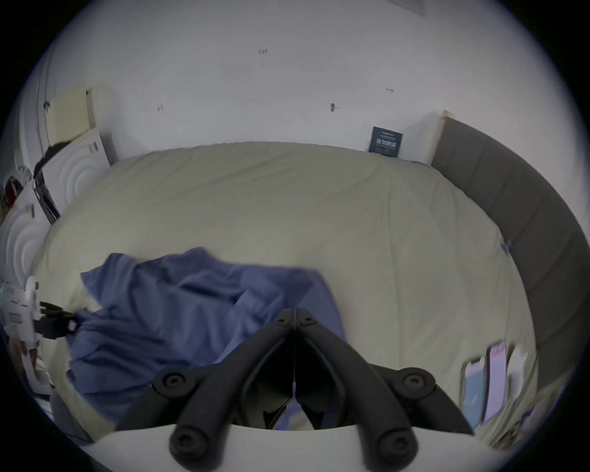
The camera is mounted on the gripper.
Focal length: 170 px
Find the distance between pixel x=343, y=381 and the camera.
It's roughly 4.6cm from the lens.
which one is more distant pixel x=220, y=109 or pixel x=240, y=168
Pixel x=220, y=109 is deeper.
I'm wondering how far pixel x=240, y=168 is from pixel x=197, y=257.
I get 34.0cm.
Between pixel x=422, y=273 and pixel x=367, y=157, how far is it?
Around 55.9cm.
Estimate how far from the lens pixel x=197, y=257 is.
Its depth is about 25.1cm.
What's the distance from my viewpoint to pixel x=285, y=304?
I'd estimate 20.2cm.
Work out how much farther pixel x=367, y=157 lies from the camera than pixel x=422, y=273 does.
Pixel x=367, y=157 is 38.6cm farther back.
